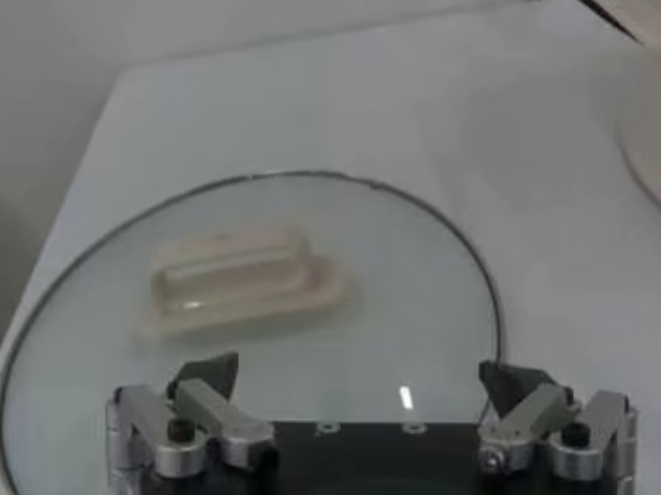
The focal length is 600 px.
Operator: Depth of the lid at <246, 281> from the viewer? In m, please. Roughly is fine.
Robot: Roughly 0.31 meters
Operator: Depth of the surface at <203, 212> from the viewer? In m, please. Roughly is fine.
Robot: Roughly 0.41 meters
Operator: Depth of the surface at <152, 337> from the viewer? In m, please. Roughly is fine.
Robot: Roughly 0.33 meters
